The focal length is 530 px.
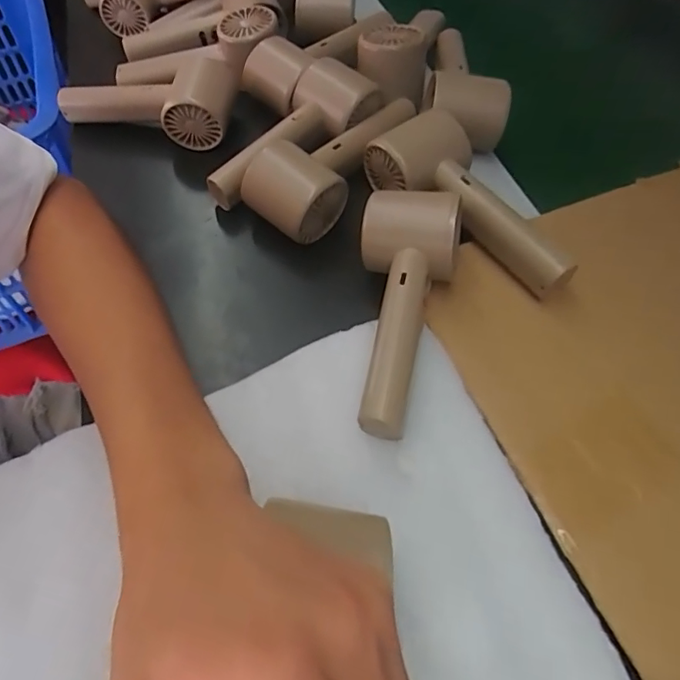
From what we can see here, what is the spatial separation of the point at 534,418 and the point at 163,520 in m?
0.215

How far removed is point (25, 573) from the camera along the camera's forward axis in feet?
0.910

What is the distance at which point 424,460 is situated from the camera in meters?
0.321

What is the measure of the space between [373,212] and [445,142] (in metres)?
0.076

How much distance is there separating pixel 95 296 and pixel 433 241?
203 mm

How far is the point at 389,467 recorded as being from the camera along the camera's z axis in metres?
0.320

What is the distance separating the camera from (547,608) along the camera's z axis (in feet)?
0.950

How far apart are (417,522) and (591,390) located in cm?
12.3

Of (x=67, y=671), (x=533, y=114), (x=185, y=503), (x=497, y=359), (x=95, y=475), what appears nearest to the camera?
(x=185, y=503)

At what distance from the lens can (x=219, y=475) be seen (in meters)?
0.222

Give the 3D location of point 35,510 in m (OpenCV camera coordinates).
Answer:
(-0.166, 0.090, 0.288)

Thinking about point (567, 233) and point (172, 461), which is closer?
point (172, 461)

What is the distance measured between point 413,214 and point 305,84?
162 mm

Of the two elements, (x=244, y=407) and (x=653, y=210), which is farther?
(x=653, y=210)

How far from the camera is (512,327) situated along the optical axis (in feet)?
1.170

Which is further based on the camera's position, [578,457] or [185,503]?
[578,457]

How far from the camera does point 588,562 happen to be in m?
0.299

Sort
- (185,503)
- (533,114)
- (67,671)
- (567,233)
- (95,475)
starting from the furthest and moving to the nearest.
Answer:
(533,114), (567,233), (95,475), (67,671), (185,503)

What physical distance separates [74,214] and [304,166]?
0.156m

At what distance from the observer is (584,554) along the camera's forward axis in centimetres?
30.0

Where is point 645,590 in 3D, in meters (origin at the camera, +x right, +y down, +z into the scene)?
(0.136, 0.109, 0.294)

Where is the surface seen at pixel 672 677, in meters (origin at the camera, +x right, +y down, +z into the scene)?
(0.137, 0.137, 0.280)

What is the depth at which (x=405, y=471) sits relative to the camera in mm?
319
